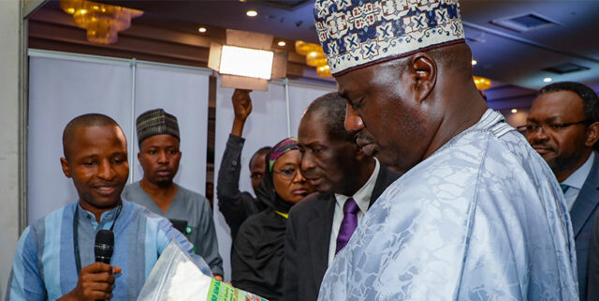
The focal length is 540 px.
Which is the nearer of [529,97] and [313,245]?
[313,245]

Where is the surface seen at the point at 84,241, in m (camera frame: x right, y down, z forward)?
(-0.74, 0.31, 1.85)

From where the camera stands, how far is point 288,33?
5.01 m

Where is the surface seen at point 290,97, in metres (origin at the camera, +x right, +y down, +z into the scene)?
(-0.08, -0.45, 4.61)

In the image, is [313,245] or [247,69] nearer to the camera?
[313,245]

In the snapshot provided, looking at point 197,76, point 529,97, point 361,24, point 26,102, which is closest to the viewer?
point 361,24

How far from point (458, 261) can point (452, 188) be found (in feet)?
0.32

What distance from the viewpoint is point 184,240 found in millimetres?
1834

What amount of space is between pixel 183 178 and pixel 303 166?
2.11m

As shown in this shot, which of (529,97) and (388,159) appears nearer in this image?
(388,159)

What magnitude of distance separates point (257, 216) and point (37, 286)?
4.51 feet

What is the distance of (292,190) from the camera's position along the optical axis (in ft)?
10.2

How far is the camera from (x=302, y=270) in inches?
77.0

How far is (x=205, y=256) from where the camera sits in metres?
3.27

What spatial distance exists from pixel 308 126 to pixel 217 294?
45.0 inches

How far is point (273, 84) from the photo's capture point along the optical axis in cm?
449

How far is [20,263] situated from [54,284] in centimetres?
14

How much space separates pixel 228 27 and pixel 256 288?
2909 mm

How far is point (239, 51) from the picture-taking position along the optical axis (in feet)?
11.9

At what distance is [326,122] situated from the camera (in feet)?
6.72

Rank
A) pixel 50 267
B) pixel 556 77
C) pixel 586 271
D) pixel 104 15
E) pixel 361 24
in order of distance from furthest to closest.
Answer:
1. pixel 556 77
2. pixel 104 15
3. pixel 586 271
4. pixel 50 267
5. pixel 361 24

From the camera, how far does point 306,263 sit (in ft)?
6.42

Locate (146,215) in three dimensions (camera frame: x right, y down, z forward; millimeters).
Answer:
(-541, 228, 1909)
